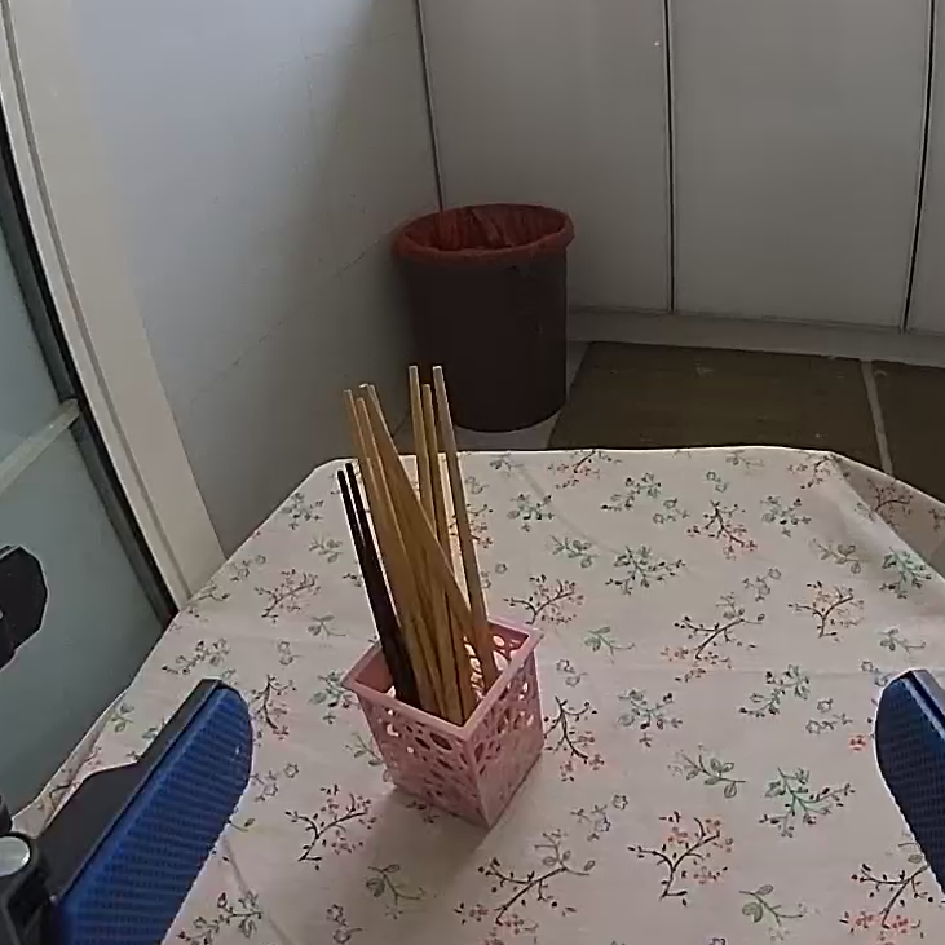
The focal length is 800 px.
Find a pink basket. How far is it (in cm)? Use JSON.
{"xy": [475, 767], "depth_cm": 38.0}
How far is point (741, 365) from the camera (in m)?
1.343
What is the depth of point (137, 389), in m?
0.533
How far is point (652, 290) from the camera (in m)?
1.336
